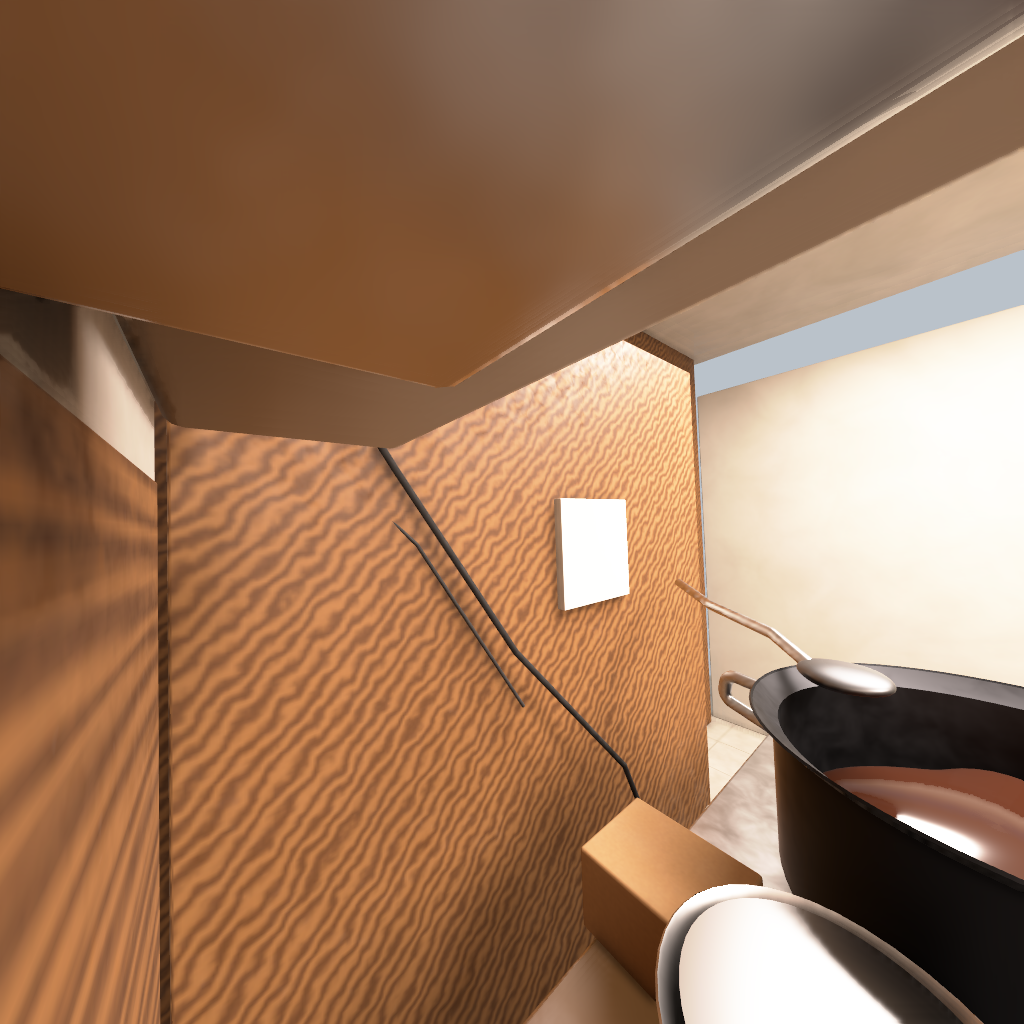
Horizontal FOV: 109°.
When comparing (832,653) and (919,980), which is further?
(832,653)

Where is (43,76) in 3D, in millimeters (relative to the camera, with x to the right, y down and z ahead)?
(-31, -29, 24)

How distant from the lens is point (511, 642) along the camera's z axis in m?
0.800

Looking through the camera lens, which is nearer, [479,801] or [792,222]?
[792,222]

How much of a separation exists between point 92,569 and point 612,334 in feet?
0.936

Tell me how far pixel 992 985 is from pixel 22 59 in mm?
702

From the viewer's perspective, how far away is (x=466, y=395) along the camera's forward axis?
172 millimetres

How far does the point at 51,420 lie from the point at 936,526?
290.5 cm

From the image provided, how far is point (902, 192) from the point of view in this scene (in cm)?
7.0

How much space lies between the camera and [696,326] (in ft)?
7.307

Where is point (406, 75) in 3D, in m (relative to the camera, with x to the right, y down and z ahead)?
(-0.007, -0.030, 0.025)

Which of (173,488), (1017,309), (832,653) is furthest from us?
(832,653)

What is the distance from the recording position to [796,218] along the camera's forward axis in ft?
0.247

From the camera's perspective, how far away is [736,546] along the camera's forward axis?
101.08 inches

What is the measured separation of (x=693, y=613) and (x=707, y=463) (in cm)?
163.4

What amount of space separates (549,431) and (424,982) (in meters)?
1.204

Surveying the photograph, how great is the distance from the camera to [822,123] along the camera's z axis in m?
0.029

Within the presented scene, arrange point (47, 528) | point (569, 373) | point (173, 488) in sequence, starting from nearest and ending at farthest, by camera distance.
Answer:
point (47, 528) < point (173, 488) < point (569, 373)

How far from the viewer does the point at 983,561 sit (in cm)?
174.0

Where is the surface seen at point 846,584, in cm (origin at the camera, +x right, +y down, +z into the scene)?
(194.9, 42.2, 212.0)

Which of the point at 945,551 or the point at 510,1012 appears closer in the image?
the point at 510,1012

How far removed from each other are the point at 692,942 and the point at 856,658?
8.342 ft

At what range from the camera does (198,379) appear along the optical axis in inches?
5.68
